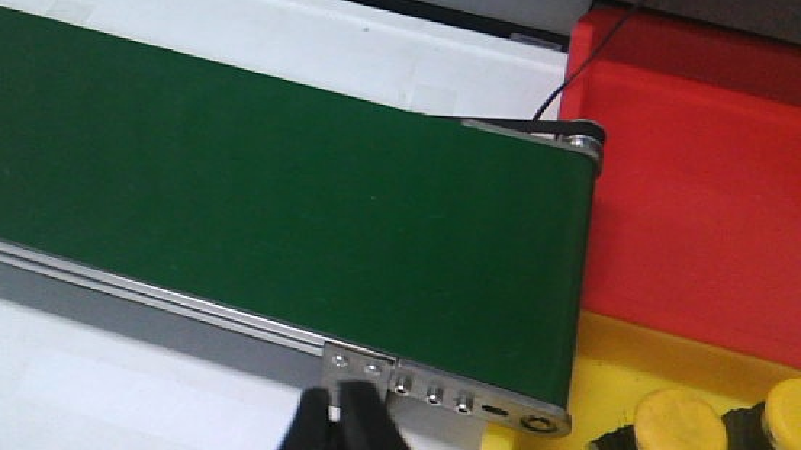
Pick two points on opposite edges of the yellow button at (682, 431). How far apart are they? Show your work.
Physical size ~ 3.8 cm
Opposite edges: (635, 435), (725, 428)
Apparent size = sqrt((725 - 635)**2 + (435 - 428)**2) = 90 px
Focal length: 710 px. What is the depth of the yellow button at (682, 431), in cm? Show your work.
Distance from the camera = focal length * physical size / apparent size = 710 * 3.8 / 90 = 30.0 cm
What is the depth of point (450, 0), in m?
0.543
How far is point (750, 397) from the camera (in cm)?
38.6
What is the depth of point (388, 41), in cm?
53.4
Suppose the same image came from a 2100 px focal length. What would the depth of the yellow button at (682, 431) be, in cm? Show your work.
Distance from the camera = focal length * physical size / apparent size = 2100 * 3.8 / 90 = 88.7 cm
